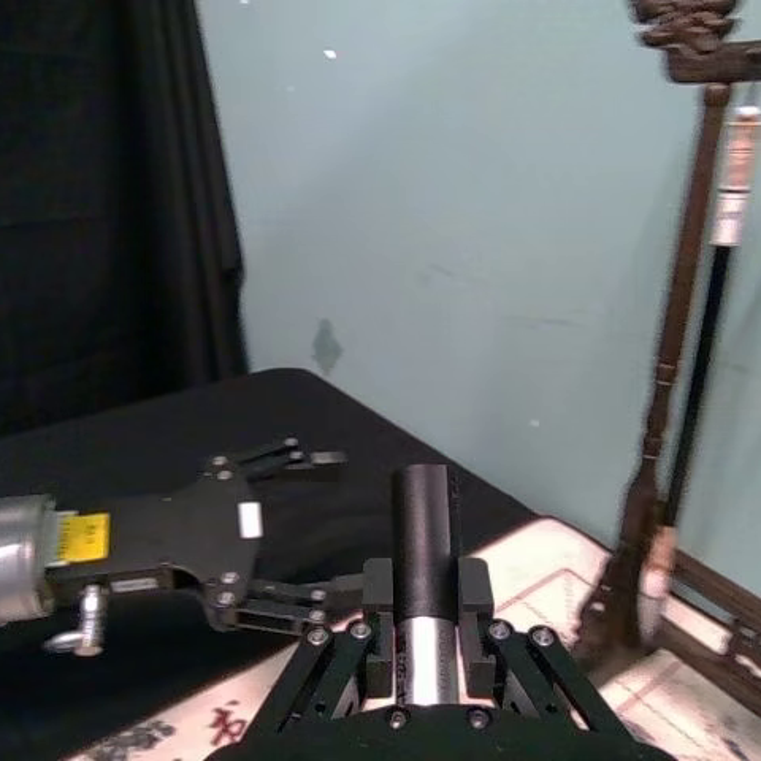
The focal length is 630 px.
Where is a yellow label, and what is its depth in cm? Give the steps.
Position in the image: (81, 538)
Edges: (59, 538), (108, 538)
Size in the image = 108 - 59 = 49 px
Real size: about 2.1 cm
Distance = focal length * real size / size in the image = 630 * 2.1 / 49 = 27.0 cm
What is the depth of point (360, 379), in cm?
70.1
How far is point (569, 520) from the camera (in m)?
0.496
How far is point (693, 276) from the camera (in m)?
0.262
